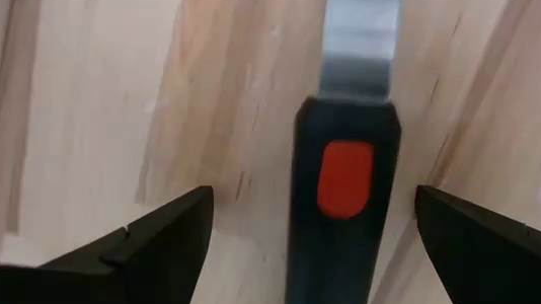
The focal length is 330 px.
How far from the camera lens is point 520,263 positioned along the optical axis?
6.2 cm

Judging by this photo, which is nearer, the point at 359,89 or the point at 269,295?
the point at 359,89

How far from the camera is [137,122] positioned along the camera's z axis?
111 millimetres

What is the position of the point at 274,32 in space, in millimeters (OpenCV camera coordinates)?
(1, -36, 99)

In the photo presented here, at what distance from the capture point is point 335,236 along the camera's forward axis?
8.5cm

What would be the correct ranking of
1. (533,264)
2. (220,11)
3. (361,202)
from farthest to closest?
(220,11) > (361,202) > (533,264)

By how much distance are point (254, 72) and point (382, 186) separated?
52mm

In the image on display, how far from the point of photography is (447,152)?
3.95 inches

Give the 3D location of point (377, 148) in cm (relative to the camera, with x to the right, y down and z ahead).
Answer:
(2.5, -0.1, 7.6)

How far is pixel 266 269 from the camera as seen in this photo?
117 millimetres

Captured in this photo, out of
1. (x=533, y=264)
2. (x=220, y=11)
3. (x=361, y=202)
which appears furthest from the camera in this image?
(x=220, y=11)

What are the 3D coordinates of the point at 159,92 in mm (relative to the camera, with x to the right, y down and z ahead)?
(-36, -19, 108)

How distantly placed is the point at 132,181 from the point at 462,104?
0.365ft

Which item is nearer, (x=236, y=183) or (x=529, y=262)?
(x=529, y=262)

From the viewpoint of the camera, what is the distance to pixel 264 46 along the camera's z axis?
100 millimetres

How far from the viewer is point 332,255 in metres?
0.087

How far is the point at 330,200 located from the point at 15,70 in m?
0.112

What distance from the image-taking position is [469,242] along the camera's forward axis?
3.02 inches

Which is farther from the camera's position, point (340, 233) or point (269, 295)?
point (269, 295)

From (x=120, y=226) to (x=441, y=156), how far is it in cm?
11.3

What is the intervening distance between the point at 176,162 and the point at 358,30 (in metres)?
0.071

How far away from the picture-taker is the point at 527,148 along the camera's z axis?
97mm

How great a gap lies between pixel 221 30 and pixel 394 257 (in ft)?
0.308
